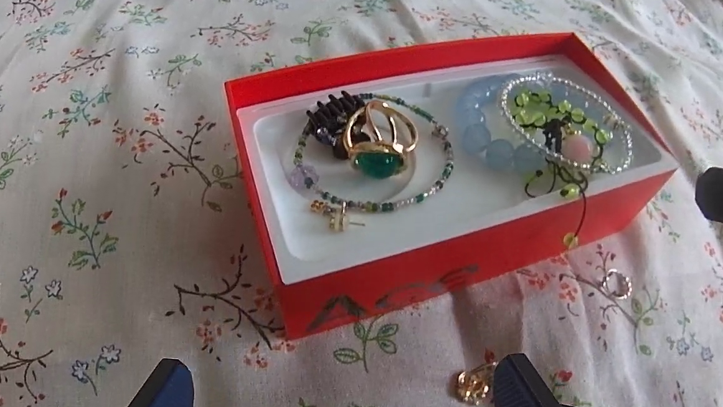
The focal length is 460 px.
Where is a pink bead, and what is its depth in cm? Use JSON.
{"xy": [578, 149], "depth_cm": 15.5}
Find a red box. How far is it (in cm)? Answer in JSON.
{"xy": [326, 301], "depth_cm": 15.3}
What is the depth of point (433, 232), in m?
0.142
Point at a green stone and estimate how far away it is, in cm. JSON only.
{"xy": [377, 166], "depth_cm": 16.3}
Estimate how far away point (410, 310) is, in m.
0.189
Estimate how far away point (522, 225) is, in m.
0.151
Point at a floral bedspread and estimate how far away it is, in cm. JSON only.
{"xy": [49, 222], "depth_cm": 19.2}
